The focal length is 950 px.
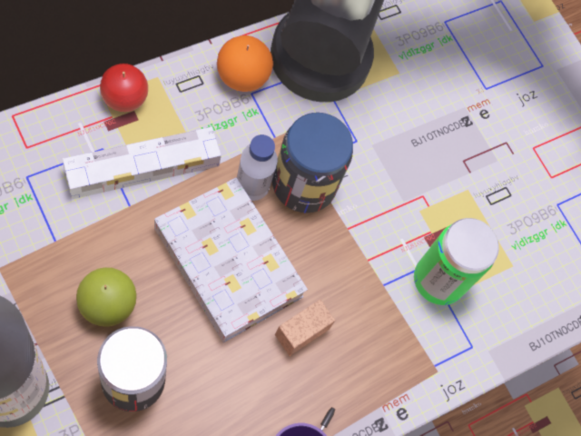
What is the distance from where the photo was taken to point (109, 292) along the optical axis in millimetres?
1091

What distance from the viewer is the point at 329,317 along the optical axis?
3.741 ft

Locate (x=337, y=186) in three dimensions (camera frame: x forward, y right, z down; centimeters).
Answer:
(118.1, 5.8, -3.9)

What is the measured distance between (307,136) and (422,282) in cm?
23.5

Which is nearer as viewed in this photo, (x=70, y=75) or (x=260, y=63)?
(x=260, y=63)

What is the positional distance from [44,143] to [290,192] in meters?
0.321

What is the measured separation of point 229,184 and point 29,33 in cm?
46.4

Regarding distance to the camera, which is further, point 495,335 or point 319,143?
point 495,335

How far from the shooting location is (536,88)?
1.356 m

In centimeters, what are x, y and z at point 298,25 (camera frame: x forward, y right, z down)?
(117.0, 1.0, -23.7)

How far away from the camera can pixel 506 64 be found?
136.5 centimetres

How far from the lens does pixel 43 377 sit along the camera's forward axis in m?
1.038

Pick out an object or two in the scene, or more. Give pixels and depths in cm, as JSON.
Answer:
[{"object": "jar", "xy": [456, 261], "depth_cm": 108.7}, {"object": "box", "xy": [304, 327], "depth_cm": 113.1}]

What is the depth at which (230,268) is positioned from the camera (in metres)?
1.156

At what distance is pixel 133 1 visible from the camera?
1493mm

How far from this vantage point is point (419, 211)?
125.7cm

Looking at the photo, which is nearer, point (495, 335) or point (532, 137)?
point (495, 335)

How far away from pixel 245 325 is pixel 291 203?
0.170 m
